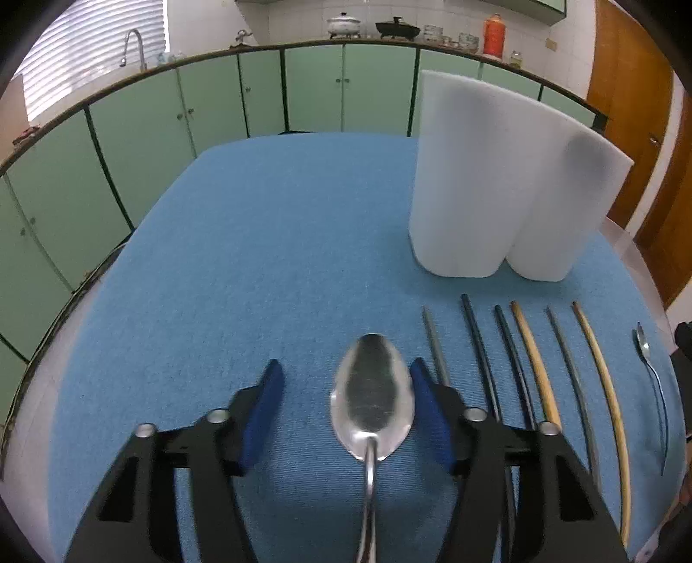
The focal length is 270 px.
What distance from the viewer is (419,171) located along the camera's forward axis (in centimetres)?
14.0

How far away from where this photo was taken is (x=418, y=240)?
168 millimetres

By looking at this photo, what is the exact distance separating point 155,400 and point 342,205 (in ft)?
0.637

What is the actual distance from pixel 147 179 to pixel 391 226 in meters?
1.291

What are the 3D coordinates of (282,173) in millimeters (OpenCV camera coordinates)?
(-67, -128, 252)

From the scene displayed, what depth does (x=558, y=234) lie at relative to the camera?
13.1 centimetres

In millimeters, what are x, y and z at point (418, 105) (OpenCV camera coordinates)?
(430, -1124, 1239)

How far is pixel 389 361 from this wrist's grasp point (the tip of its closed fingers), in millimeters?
28

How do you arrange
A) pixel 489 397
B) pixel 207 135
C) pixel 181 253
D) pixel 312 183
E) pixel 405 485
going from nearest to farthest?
pixel 405 485 < pixel 489 397 < pixel 181 253 < pixel 312 183 < pixel 207 135

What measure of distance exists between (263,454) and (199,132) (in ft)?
4.915

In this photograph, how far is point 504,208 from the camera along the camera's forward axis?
11.8 centimetres

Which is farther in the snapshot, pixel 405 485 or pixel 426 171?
pixel 426 171

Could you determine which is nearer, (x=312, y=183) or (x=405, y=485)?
(x=405, y=485)

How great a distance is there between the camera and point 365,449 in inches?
3.71

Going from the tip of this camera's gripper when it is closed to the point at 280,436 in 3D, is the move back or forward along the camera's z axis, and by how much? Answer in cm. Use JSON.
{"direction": "back", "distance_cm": 2.7}

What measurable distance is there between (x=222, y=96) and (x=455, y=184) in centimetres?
157.2

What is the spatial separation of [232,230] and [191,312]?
7.8 cm

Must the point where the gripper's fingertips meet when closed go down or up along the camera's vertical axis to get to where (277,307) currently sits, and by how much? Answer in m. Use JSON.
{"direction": "up", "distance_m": 0.028}

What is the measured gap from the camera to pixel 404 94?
3.994ft

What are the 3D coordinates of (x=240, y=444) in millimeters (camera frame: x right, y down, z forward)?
(-31, 44, 66)

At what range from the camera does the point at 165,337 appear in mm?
131

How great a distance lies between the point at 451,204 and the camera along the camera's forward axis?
12.7 cm

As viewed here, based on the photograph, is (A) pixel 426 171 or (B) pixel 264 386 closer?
(B) pixel 264 386

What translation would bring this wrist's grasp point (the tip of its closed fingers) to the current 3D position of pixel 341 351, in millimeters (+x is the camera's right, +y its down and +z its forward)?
(-2, -7, 1)

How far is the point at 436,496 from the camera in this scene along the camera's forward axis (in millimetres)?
86

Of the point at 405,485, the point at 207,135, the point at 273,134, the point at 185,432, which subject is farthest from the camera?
the point at 273,134

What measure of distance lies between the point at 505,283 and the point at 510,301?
0.055ft
